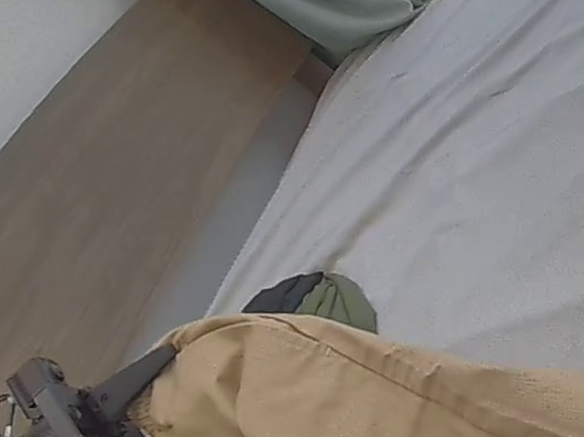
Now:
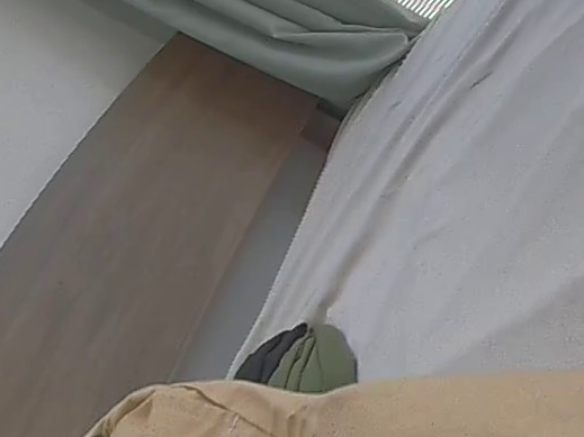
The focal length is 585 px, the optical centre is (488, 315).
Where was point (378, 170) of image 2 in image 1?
[386, 140]
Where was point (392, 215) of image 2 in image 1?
[407, 191]
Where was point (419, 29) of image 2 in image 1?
[425, 0]
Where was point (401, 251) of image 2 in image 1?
[419, 228]
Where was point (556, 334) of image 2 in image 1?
[566, 330]
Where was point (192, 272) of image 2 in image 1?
[182, 195]
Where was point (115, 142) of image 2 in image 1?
[119, 58]
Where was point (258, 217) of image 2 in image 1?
[246, 150]
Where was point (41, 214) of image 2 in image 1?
[43, 120]
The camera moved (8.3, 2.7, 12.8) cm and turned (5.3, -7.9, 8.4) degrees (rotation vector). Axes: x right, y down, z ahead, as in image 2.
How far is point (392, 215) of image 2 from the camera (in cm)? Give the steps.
Match in image 1: (407, 191)
Lens distortion: small
Corrected for the turn = (407, 191) rotated by (-5.3, 7.9, -8.4) degrees = (476, 254)
Shift in x = 476 - 392 = 84 px
Pixels from centre = 476 - 488 = -12 px
Depth = (focal length * move right - pixels from centre * move ahead) / shift = (585 * 8.3 - (-12) * 12.8) / 84 = (4855.5 - (-153.6)) / 84 = 5009.1 / 84 = 59.6 cm
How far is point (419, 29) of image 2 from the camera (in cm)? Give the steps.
Match in image 1: (425, 0)
Lens distortion: too large to triangulate
Depth by eye: about 119.9 cm
